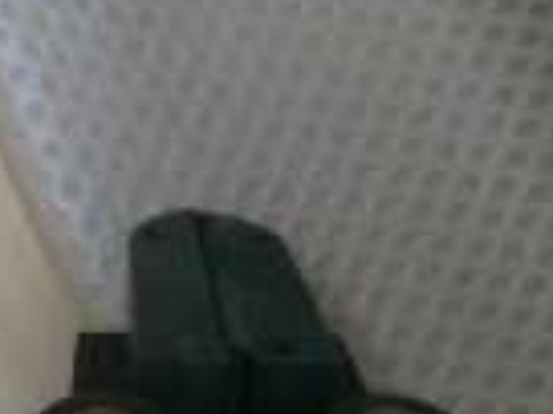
**the depth at the point at (254, 355), in cm?**
6.9 centimetres

**What's the length of the vector from the point at (306, 192) to the point at (518, 111), in cm?**
2.9 centimetres

**How far away from the viewer does the point at (335, 115) sit, in cm?**
11.7 centimetres

**Guess how far the point at (306, 192) is from the lens. I need it in cm.**
11.5 centimetres

**Range to the point at (144, 148), in cm?**
11.3 centimetres

**Give an estimate of the distance between the point at (457, 286) and the point at (335, 115). I need it in cm.**
2.6 centimetres

**The point at (457, 286) — depth, in cm?**
11.6 centimetres

